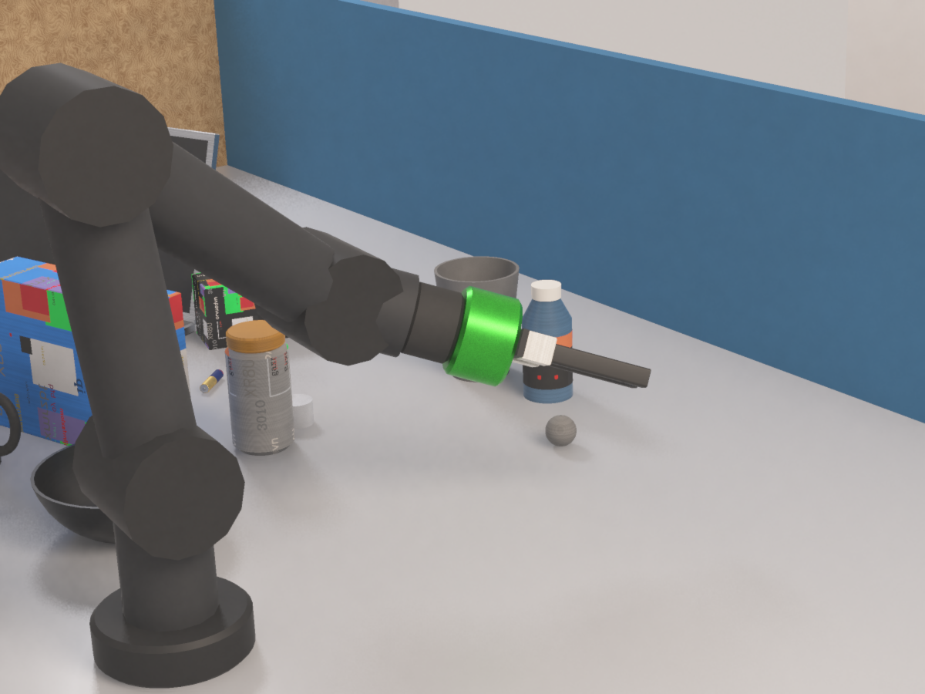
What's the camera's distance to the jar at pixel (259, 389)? 1.67 meters
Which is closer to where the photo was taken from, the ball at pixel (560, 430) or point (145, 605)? point (145, 605)
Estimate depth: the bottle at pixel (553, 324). 1.78 meters
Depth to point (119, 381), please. 1.24 meters
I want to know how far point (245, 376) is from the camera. 1.67 meters
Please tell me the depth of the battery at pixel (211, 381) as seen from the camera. 1.87 meters
